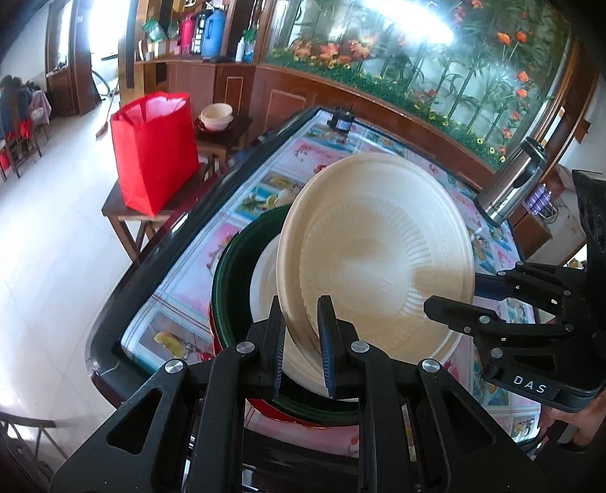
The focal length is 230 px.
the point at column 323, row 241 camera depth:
14 cm
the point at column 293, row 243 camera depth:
11 cm
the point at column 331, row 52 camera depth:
95 cm
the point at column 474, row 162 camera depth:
107 cm
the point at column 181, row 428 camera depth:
5 cm
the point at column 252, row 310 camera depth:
13 cm
